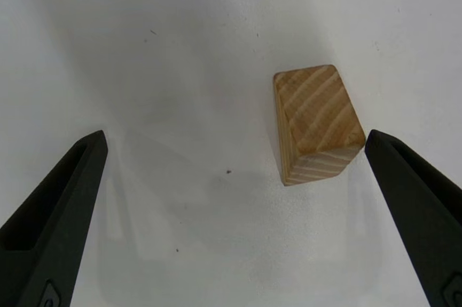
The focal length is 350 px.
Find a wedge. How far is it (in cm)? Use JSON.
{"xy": [316, 122], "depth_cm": 12.4}
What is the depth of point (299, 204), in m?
0.156
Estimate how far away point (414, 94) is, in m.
0.144
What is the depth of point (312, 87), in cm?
13.0
